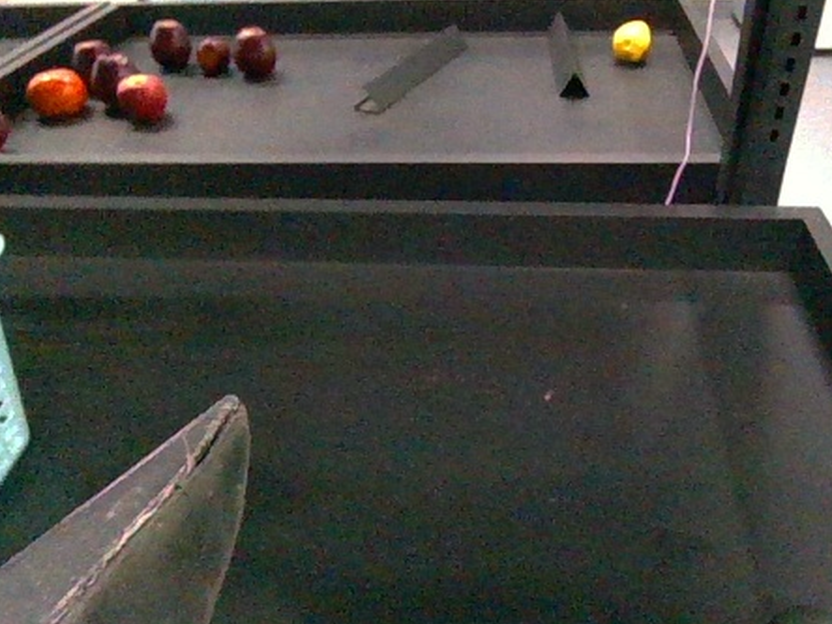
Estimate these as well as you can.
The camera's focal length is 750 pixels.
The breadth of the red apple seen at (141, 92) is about 0.07 m.
